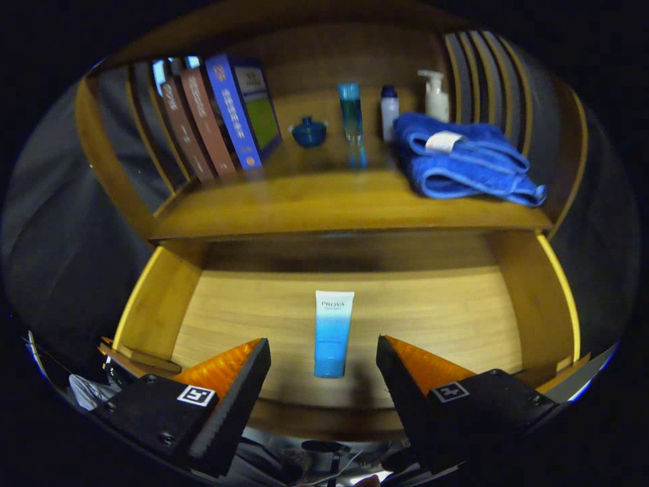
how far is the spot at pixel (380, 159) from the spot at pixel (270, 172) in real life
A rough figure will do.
around 17 cm
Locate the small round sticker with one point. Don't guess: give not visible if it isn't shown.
not visible
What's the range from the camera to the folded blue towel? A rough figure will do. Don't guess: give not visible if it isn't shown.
around 18 cm
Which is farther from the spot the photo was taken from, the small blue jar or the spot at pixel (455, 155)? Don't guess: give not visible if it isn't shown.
the small blue jar
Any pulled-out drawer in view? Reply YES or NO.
YES
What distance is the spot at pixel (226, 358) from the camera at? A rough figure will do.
around 10 cm
